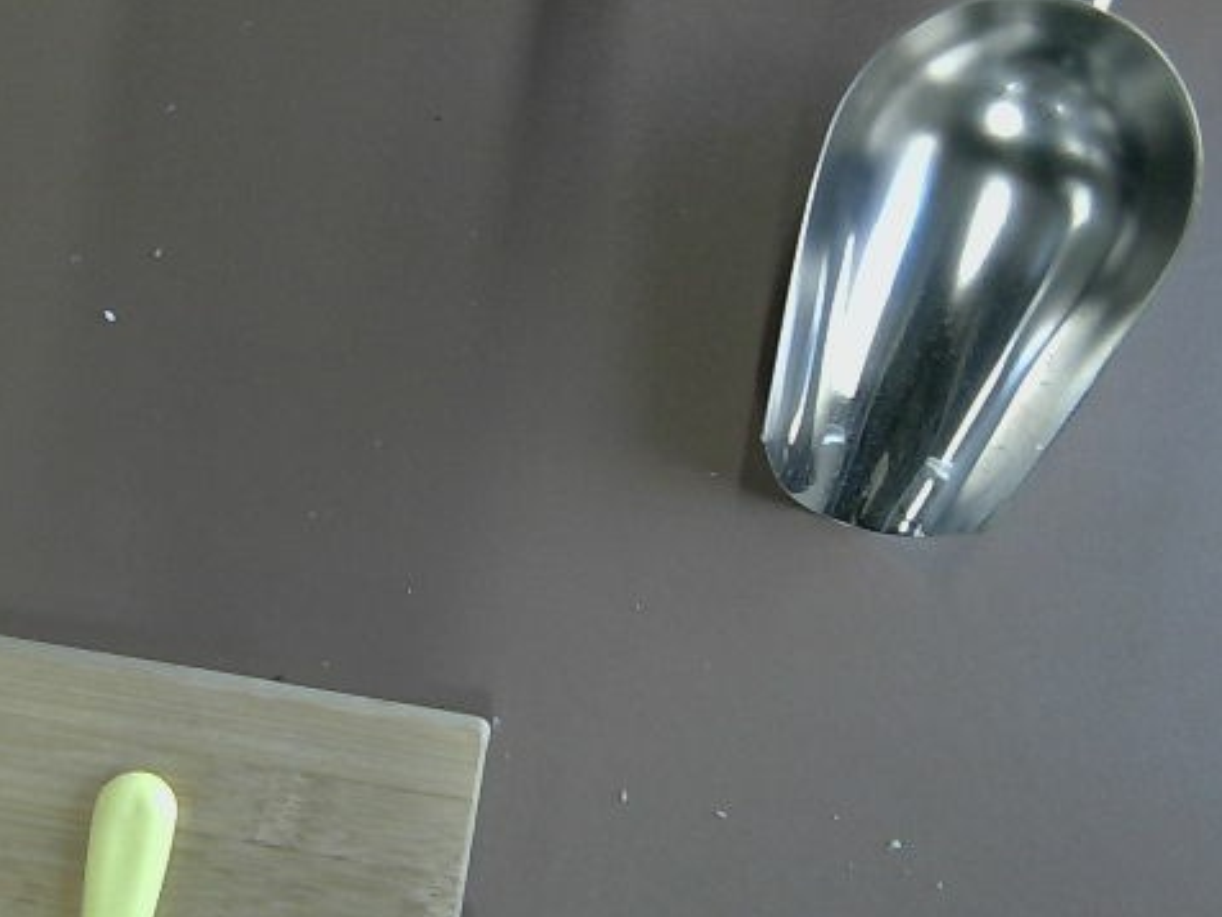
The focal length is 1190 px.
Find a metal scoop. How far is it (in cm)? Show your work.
Pixel: (1012, 155)
Endpoints: (841, 108), (1162, 269)
Size in pixels = sqrt((1162 - 841)^2 + (269 - 108)^2) = 359 px
Physical size ≈ 9.7 cm
Depth = focal length * physical size / size in pixels = 1190 * 9.7 / 359 = 32.2 cm
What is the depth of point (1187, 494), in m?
0.347
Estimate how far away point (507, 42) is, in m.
0.348
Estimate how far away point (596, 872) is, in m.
0.347
